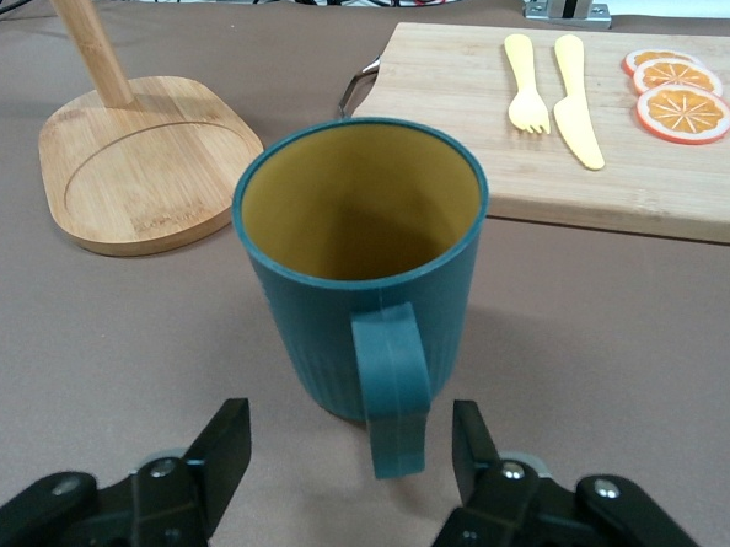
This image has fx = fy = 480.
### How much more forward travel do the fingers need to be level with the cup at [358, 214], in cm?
approximately 4.7 centimeters

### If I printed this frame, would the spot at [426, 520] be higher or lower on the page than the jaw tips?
lower

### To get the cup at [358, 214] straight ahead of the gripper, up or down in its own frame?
up

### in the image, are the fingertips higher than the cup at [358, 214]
no

